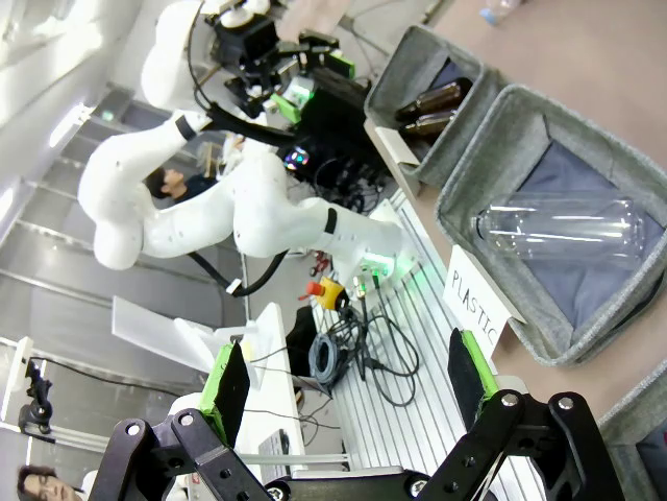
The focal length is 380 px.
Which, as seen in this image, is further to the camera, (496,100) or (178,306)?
(178,306)

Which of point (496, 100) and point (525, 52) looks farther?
point (525, 52)

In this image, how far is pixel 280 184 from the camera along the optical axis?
0.74 meters

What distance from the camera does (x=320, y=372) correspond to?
973 mm

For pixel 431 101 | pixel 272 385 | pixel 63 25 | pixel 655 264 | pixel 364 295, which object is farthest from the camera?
pixel 63 25

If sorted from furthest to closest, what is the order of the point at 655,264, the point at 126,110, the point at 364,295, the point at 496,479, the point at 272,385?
the point at 126,110 → the point at 272,385 → the point at 364,295 → the point at 496,479 → the point at 655,264

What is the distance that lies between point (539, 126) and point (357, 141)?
1.53m

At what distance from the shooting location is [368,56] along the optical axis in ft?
5.09

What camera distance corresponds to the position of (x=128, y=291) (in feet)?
10.75

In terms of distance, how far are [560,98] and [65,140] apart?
15.682 ft

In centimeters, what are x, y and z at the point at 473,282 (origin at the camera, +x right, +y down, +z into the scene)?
(16.9, 2.9, 43.9)

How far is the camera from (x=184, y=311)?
359.8 cm

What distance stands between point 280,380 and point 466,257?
2.308 ft

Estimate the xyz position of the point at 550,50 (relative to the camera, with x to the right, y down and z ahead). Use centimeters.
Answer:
(35.5, -34.0, 48.5)

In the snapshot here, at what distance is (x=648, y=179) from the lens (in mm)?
280

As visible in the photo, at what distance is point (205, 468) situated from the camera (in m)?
0.08

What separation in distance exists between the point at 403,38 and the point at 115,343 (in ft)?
10.53

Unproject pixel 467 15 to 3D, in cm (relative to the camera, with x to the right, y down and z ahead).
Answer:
(29.5, -53.7, 68.4)

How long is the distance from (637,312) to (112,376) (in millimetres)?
3318

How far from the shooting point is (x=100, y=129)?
13.275ft

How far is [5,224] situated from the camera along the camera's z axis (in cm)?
250.4

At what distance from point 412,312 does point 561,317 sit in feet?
1.44

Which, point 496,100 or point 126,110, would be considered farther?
point 126,110
